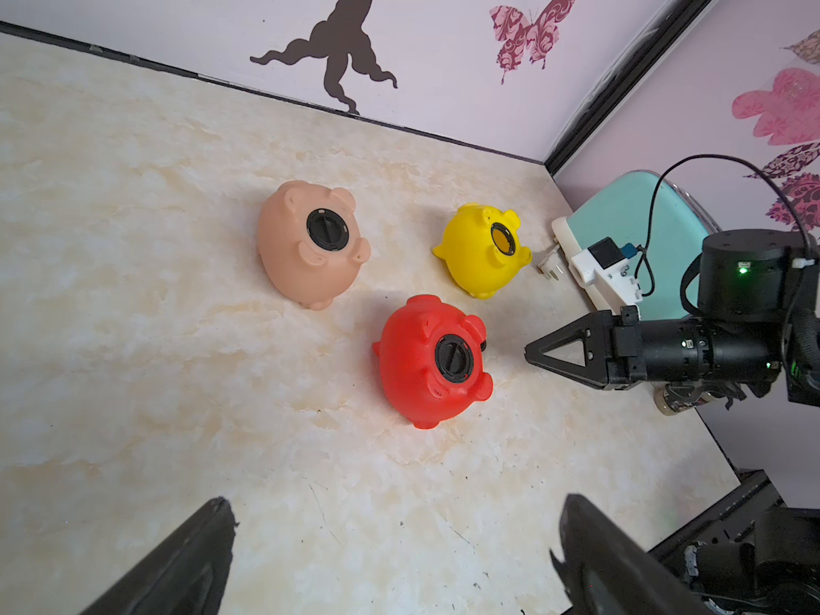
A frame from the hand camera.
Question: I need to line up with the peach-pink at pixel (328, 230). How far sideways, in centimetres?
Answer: left: 6.2

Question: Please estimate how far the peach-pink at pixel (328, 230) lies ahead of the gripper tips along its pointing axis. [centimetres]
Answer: 28.5

